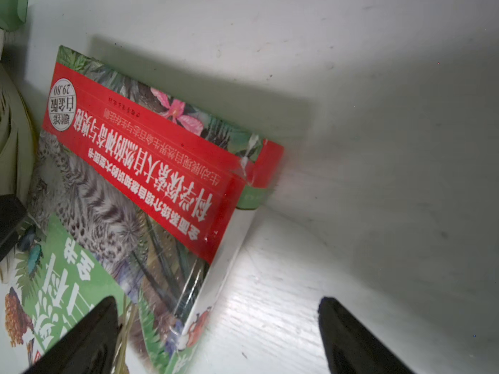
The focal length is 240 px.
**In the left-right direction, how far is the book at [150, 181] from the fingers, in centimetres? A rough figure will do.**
4 centimetres to the left.

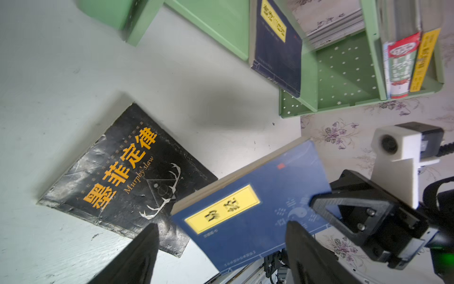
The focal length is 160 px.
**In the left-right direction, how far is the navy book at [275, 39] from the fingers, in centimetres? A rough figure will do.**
10 centimetres to the right.

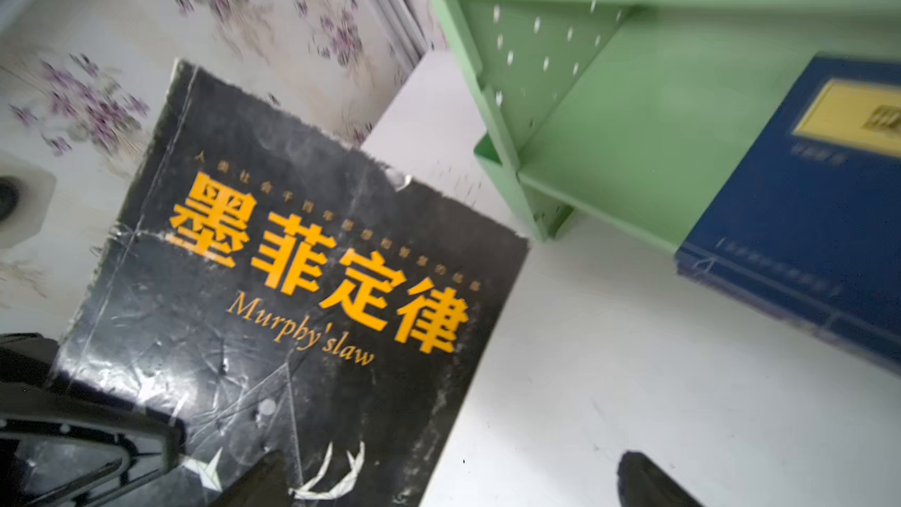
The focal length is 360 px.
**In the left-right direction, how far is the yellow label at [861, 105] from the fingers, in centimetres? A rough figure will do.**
21 centimetres to the right.

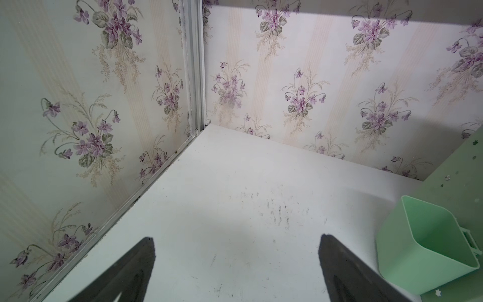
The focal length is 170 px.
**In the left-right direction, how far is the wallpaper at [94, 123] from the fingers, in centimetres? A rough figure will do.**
25 centimetres to the left.

